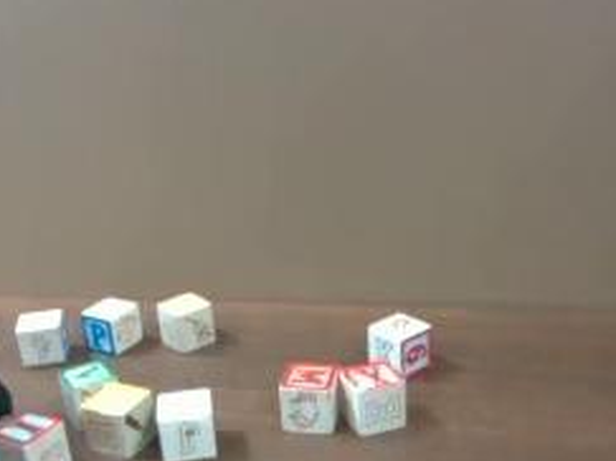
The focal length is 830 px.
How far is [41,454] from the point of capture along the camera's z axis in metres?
0.430

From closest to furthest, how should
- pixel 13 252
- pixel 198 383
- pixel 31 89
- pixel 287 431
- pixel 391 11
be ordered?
1. pixel 287 431
2. pixel 198 383
3. pixel 391 11
4. pixel 31 89
5. pixel 13 252

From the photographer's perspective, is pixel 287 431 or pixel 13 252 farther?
pixel 13 252

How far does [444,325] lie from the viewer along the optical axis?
59.3cm

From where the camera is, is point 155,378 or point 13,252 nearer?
point 155,378

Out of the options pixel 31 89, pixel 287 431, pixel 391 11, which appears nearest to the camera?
pixel 287 431

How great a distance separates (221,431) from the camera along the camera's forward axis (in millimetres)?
475

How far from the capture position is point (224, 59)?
23.75 inches

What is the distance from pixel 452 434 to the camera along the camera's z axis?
0.458 metres

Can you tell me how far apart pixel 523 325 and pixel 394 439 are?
174 mm

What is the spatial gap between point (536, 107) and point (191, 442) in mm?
323

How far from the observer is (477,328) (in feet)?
1.921

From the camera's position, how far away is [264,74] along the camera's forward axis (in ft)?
1.972

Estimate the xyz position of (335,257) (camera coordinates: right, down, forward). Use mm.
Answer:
(22, 22, 638)

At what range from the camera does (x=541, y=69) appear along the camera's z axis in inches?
22.22

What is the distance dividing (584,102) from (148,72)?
1.012 ft

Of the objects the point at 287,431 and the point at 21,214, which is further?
the point at 21,214

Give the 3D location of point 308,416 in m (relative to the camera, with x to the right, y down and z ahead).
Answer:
(0.000, 0.107, 0.465)

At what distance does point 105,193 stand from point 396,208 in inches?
9.07

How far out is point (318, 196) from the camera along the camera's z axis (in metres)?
0.624

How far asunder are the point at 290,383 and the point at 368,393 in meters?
0.046

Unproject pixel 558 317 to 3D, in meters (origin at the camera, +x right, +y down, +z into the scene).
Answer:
(0.181, 0.064, 0.591)

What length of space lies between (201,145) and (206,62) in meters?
0.062
